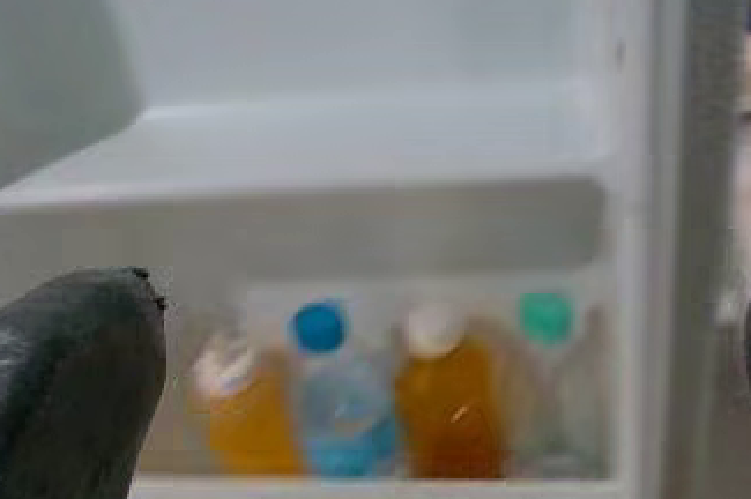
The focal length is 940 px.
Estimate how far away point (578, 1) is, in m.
0.430
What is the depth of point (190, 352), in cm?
59.4
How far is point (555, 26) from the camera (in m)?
0.440
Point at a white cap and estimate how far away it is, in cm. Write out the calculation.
Pixel: (433, 324)
Edges: (405, 330), (465, 330)
Size in pixels = 465 - 405 = 60 px
Physical size: about 3.5 cm
Distance = focal length * physical size / size in pixels = 940 * 3.5 / 60 = 54.8 cm
